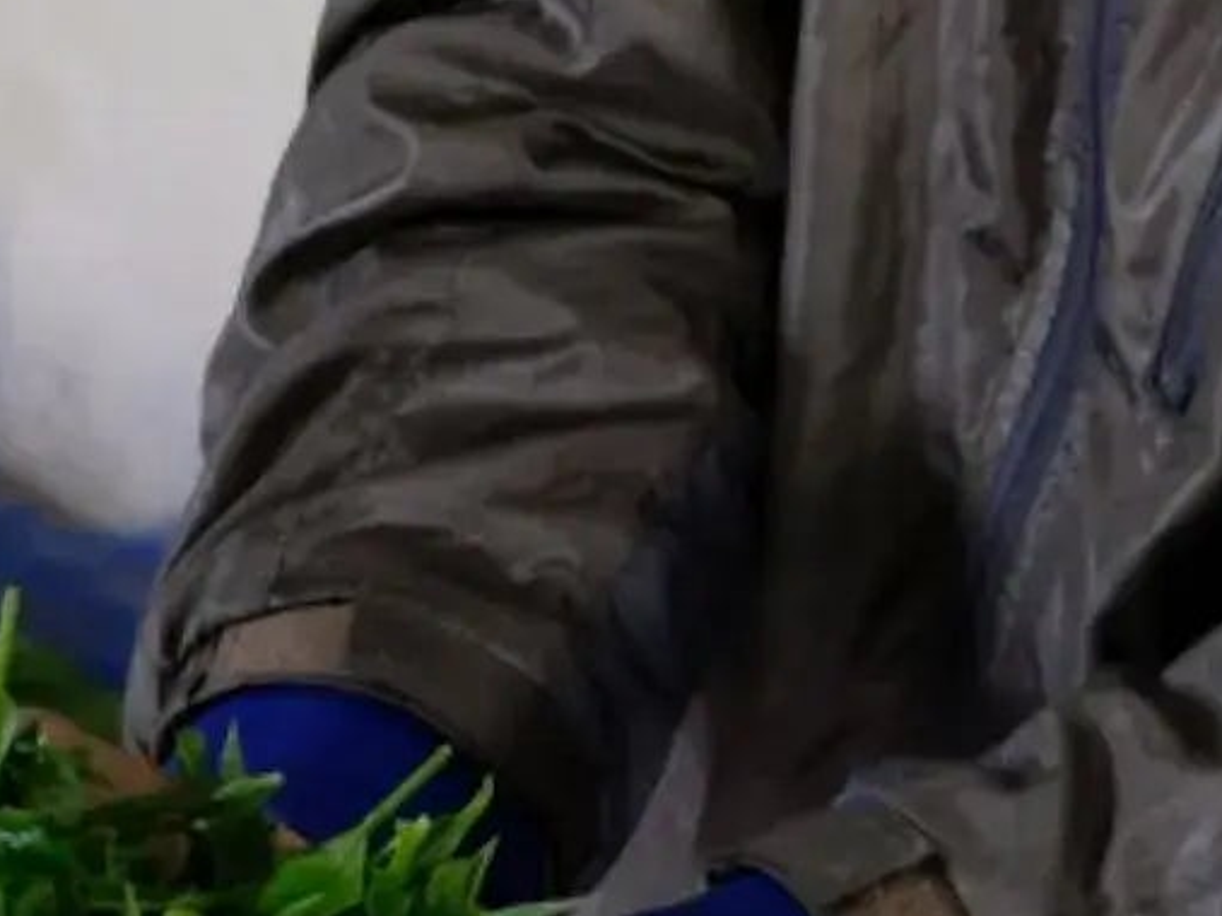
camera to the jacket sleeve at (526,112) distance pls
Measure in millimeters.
about 1662 mm
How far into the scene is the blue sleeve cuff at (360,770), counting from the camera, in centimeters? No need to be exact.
about 158 cm
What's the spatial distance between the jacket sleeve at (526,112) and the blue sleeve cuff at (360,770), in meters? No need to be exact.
about 0.17 m
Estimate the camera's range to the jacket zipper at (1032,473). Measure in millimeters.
about 1575 mm
